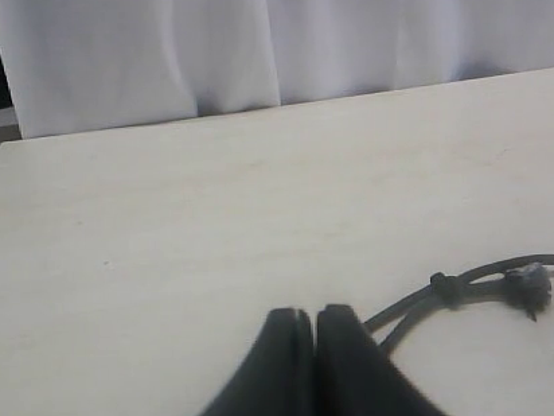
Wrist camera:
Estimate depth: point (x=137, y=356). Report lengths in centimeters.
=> 38.9cm.
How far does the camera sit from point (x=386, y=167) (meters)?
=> 0.544m.
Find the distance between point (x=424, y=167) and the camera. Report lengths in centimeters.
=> 53.8cm.
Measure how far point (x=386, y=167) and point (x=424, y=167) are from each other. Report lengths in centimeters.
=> 3.1cm.
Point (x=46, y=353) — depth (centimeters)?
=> 39.8cm.
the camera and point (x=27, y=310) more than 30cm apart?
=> Yes.
